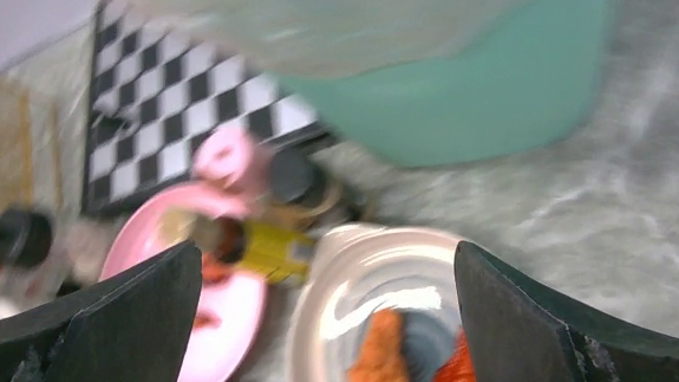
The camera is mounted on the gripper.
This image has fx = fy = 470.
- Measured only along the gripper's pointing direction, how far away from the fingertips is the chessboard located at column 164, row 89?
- 33.1 centimeters
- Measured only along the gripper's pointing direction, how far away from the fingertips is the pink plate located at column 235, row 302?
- 10.7 centimeters
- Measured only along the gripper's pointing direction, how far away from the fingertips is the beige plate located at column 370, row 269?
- 10.4 centimeters
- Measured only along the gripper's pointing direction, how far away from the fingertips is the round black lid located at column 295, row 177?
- 11.7 centimeters
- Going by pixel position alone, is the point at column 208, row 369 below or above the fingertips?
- below
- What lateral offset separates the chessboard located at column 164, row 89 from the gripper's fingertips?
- left: 19.4 centimeters
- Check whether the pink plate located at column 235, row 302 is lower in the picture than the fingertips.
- yes
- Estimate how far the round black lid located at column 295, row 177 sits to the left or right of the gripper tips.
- left: 2.6 centimeters
